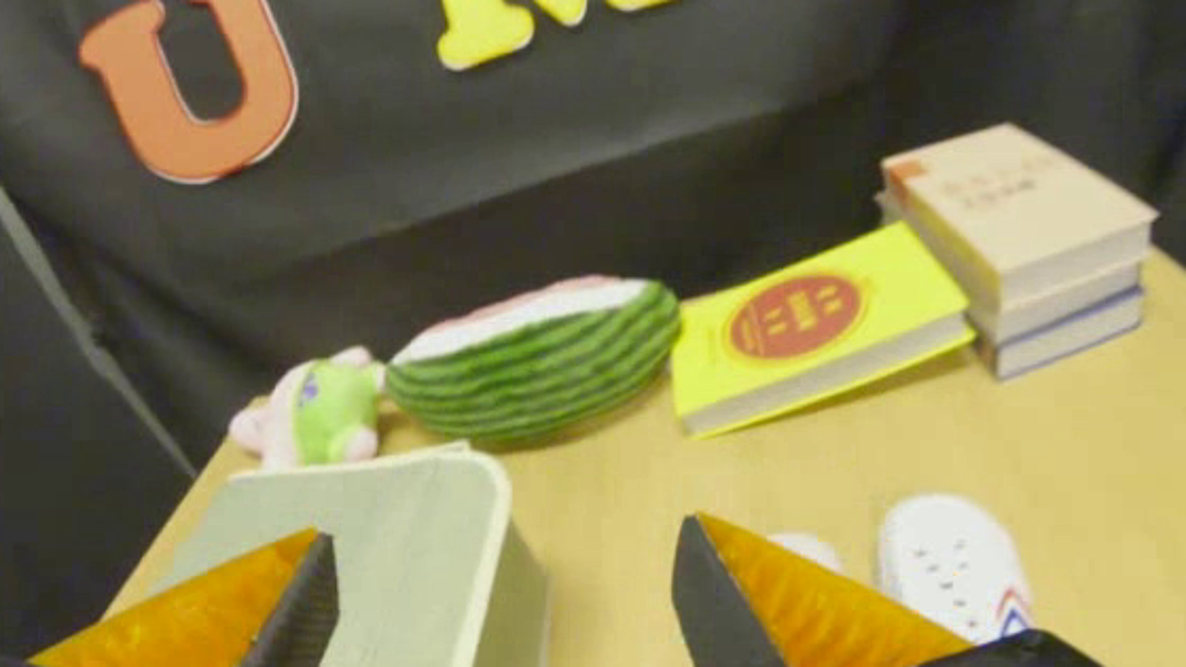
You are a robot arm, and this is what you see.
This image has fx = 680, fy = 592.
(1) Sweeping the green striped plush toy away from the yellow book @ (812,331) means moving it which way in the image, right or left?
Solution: left
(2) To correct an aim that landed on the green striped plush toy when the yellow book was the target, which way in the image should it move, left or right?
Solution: right
